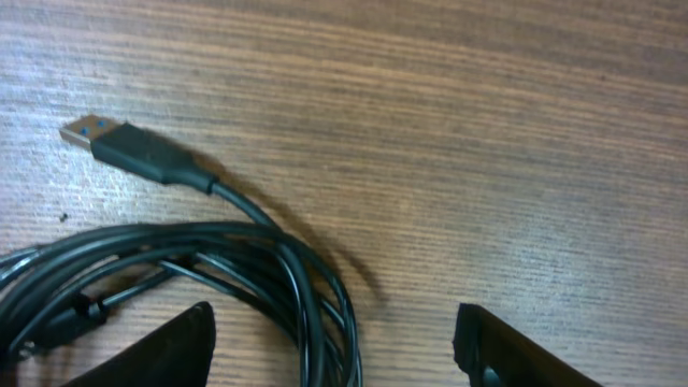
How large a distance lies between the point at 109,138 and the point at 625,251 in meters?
0.188

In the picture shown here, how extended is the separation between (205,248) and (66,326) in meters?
0.048

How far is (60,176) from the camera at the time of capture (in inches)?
4.50

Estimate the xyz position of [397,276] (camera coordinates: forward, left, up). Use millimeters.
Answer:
(124, -20, -30)

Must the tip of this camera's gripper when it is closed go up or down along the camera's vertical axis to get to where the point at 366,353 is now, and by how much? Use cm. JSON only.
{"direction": "down", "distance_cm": 2.1}

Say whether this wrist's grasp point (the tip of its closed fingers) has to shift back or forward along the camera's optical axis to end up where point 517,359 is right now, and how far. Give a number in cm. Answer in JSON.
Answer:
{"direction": "back", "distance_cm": 2.8}

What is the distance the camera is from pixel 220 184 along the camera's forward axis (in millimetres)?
112

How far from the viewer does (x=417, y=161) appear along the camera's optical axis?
126 millimetres

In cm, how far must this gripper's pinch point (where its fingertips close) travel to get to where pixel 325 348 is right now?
2.2

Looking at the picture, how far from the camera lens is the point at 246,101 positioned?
4.78 inches

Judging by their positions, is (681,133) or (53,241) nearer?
(53,241)

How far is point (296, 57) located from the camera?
4.88 inches

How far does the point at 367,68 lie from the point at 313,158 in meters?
0.038

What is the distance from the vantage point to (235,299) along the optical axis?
0.118m

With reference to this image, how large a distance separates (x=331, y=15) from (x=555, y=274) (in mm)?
127

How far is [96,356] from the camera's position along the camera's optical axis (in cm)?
11.3

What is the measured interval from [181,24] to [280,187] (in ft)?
0.219

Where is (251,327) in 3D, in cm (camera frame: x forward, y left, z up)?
(11.8, 3.0, -4.6)

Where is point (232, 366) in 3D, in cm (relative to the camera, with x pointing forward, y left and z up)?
(11.7, 3.6, -5.9)

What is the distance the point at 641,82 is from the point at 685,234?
0.205ft

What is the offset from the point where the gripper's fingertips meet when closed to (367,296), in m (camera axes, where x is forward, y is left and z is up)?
(0.028, -0.009, -0.002)

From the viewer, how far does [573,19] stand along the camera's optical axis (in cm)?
13.5

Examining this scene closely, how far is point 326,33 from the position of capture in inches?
4.94
